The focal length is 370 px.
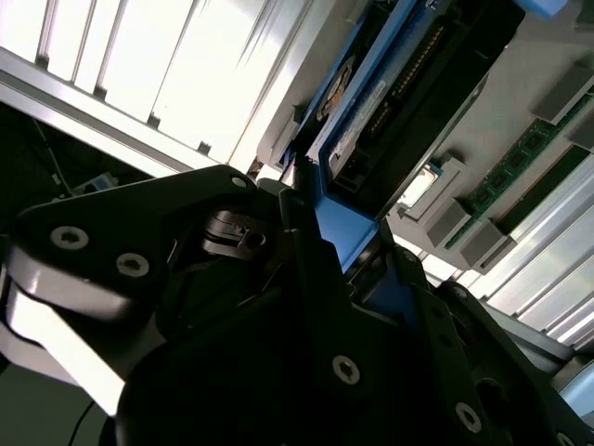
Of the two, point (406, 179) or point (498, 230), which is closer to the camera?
point (406, 179)

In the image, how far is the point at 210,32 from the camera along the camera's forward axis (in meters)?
0.234

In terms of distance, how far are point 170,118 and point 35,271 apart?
0.722 ft

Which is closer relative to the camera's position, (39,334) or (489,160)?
(39,334)

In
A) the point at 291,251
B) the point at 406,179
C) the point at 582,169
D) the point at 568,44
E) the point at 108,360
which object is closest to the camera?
the point at 108,360

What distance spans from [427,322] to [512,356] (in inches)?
1.23

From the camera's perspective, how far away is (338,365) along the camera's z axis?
0.213 ft

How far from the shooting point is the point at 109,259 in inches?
2.66

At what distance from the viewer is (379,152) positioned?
0.115 m

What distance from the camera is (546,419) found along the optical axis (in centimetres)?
8.0

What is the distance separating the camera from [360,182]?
11.8cm

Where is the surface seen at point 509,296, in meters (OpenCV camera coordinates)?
(0.196, 0.070, 0.335)

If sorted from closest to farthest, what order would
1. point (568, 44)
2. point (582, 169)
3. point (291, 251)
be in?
point (291, 251) → point (568, 44) → point (582, 169)

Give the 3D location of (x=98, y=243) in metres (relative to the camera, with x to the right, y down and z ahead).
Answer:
(-0.037, 0.004, 0.070)

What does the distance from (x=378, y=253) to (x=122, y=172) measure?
119.0 centimetres

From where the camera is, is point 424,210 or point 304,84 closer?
point 304,84

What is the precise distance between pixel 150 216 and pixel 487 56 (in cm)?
9.8

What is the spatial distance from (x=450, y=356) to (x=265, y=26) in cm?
22.2

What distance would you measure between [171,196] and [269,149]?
17.7cm

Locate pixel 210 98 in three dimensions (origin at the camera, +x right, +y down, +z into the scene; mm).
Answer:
(-59, -85, 254)

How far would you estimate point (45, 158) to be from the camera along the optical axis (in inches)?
44.69

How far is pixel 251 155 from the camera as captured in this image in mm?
274

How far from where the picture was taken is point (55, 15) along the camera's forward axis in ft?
0.756
